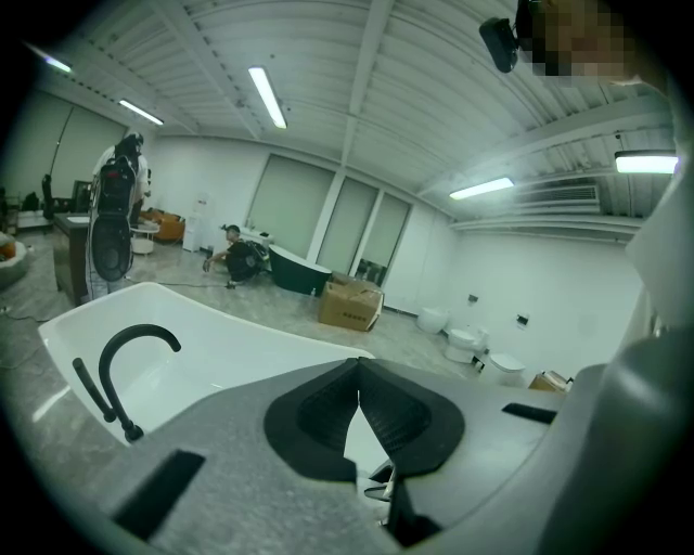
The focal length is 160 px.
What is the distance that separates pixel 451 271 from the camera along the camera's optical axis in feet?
12.022

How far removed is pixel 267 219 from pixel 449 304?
4.513 m

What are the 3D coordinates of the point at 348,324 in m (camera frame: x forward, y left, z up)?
(2.260, 0.043, -0.654)

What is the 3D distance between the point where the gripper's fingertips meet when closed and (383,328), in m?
2.724

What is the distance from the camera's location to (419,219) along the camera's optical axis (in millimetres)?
3509

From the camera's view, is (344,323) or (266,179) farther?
(266,179)

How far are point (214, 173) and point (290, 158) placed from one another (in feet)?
6.010

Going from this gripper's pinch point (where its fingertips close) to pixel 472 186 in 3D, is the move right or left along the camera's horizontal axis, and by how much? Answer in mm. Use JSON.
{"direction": "right", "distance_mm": 1718}

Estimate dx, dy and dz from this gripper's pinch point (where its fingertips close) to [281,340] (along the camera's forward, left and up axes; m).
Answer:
(0.653, 0.363, -0.264)

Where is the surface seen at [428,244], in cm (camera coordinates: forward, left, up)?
(363.2, -182.4, 80.7)

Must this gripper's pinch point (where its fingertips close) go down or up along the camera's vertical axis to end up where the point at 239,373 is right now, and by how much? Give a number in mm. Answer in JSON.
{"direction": "down", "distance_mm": 452}

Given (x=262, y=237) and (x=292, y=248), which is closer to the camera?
(x=262, y=237)

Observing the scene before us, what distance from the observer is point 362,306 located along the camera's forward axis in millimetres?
2206

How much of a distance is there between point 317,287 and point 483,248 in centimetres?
352.1

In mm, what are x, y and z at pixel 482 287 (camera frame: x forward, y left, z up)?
(2745, -2573, -186)

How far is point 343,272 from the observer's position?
12.015 feet

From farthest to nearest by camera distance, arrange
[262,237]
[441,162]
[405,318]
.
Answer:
[405,318] > [262,237] > [441,162]

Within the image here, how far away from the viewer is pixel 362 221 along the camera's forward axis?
3.472 m

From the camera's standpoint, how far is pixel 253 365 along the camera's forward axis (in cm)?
71.9

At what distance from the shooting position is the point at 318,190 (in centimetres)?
321.7

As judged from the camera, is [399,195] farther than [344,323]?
Yes

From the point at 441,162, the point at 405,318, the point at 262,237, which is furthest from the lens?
the point at 405,318

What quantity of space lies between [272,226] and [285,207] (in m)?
0.487

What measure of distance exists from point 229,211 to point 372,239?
3269mm

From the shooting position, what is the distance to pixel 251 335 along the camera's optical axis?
2.368 feet

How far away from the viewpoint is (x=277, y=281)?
2850mm

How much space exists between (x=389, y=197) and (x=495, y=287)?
2.834 meters
